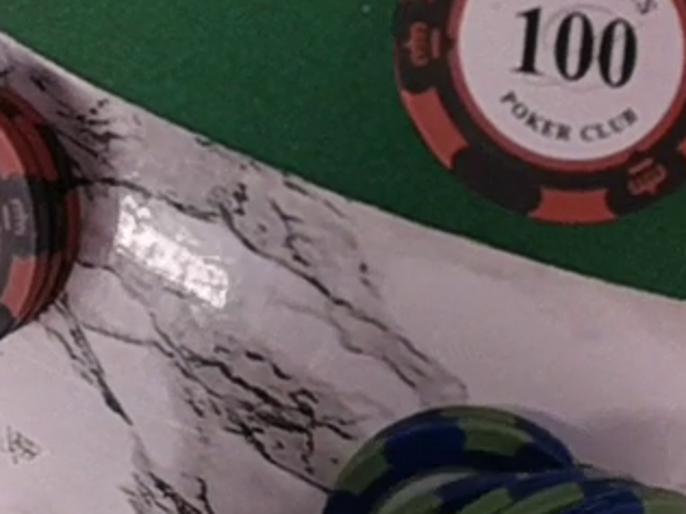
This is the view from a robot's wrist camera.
Ranking point x=296, y=460 and point x=634, y=31 by depth, the farther comes out as point x=296, y=460.
Ranking point x=248, y=415 and point x=674, y=20 by depth, the farther comes out as point x=248, y=415.
From where the picture was taken, point x=283, y=285 is about 10 cm away.
The estimated depth of point x=391, y=233 from the camera is 10 cm.
Taking depth into account, point x=248, y=415 and point x=391, y=233 are 3 cm apart.
In this image, the depth of point x=298, y=87 is roughly 9 cm.
